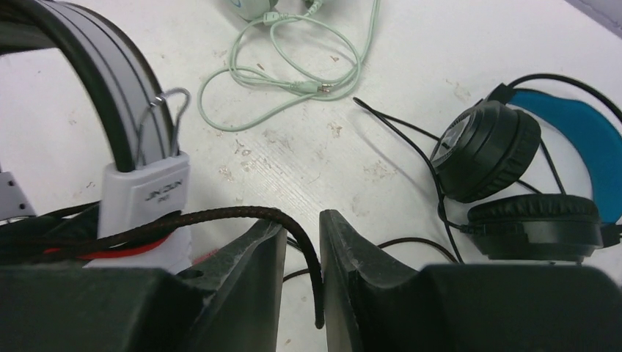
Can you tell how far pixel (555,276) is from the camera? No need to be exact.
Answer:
34 millimeters.
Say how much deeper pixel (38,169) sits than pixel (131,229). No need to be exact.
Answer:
226 millimeters.
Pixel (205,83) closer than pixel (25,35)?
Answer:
No.
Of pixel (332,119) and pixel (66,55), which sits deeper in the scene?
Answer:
Pixel (332,119).
